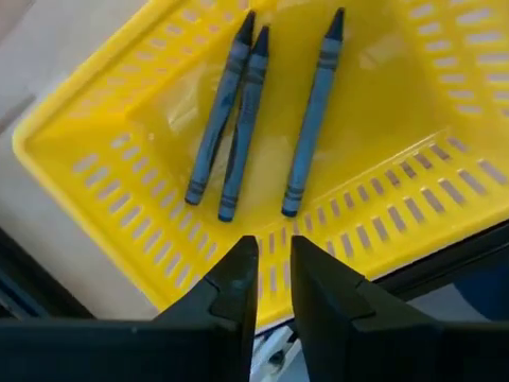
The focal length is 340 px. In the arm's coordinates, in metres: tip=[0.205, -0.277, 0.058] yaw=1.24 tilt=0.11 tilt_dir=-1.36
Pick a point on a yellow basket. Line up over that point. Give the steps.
Yellow basket: at (455, 202)
Where the gripper would land: (278, 180)
Gap right in the image: about 0.062 m
Gap up in the image: about 0.011 m (as if seen from straight overhead; perspective puts the point's pixel below the landing spot)
Image right, in the arm's axes = (cos(yaw), sin(yaw)) = (cos(1.24), sin(1.24)) = (0.325, 0.946)
Image up, in the arm's axes = (-sin(yaw), cos(yaw)) = (-0.946, 0.325)
Move = gap right * image right + gap up * image up = 0.062 * (0.325, 0.946) + 0.011 * (-0.946, 0.325) = (0.010, 0.062) m
New position = tip + move = (0.205, -0.277) + (0.010, 0.062) = (0.215, -0.215) m
Length of the move = sqrt(0.010^2 + 0.062^2) = 0.063 m
Already lined up (within 0.02 m)? 0.063 >= 0.02, so no
